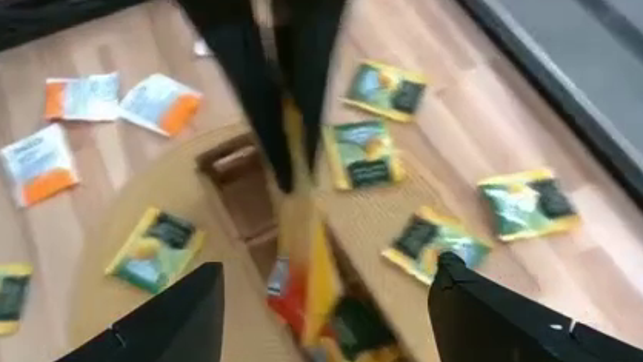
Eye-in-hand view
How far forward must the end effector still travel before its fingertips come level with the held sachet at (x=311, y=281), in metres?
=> 0.031 m
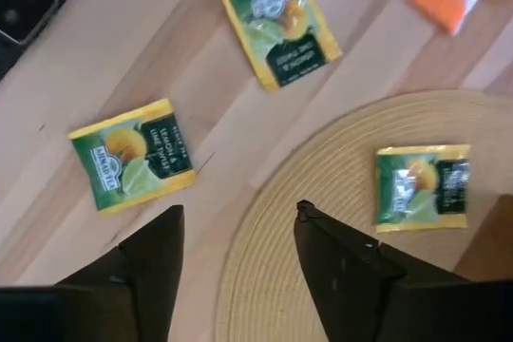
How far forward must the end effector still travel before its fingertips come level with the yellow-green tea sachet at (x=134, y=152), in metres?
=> 0.118 m
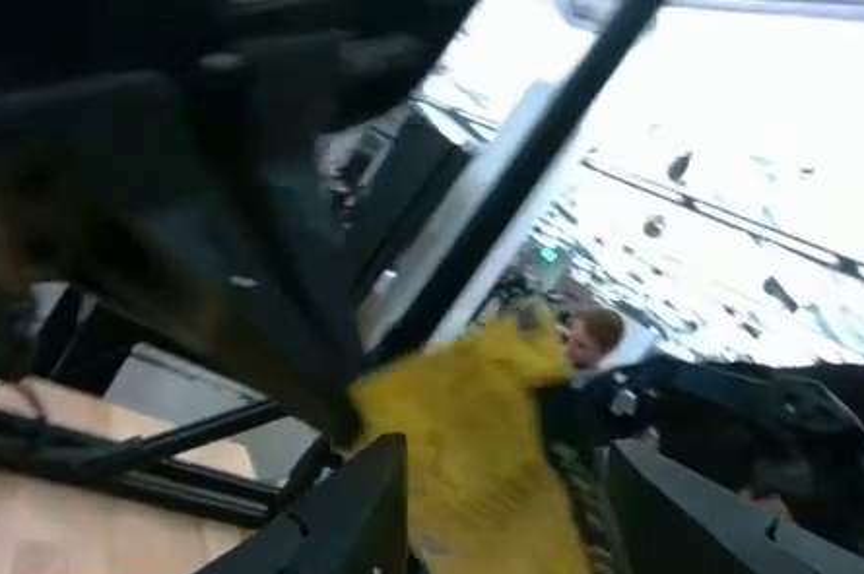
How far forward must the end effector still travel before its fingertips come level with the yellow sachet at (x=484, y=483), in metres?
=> 0.012 m
